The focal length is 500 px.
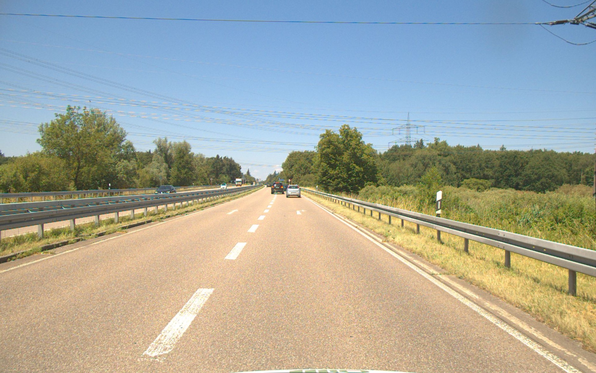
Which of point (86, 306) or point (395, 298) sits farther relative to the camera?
point (395, 298)

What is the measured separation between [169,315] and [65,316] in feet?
3.90

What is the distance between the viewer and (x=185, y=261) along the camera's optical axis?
10.0 m

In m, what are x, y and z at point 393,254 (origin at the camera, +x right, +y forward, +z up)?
(2.01, 11.18, -1.50)

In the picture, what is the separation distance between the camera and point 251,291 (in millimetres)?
7294

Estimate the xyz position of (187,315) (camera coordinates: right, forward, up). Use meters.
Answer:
(-1.36, 5.94, -1.49)

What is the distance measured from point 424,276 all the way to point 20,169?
5873 centimetres

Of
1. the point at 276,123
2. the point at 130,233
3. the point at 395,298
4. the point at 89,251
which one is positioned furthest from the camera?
the point at 276,123

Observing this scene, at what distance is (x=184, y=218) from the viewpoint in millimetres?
22390

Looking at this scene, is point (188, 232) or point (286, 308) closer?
point (286, 308)

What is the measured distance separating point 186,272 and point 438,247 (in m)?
5.87

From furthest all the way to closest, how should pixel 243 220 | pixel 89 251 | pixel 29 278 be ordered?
pixel 243 220
pixel 89 251
pixel 29 278

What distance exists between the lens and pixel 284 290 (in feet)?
24.1

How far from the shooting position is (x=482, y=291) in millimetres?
7337

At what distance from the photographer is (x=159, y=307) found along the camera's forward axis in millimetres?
6298

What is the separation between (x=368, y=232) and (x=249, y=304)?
33.6 ft

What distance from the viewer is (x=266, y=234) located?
15.4 m

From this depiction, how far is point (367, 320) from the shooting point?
5.72m

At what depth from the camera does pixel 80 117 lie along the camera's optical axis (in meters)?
70.9

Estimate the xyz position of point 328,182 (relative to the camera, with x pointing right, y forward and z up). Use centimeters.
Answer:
(403, 7894, 9)

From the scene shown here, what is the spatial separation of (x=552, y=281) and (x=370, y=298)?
9.54ft

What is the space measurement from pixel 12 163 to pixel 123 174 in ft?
77.7

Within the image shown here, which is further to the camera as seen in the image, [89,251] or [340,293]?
[89,251]
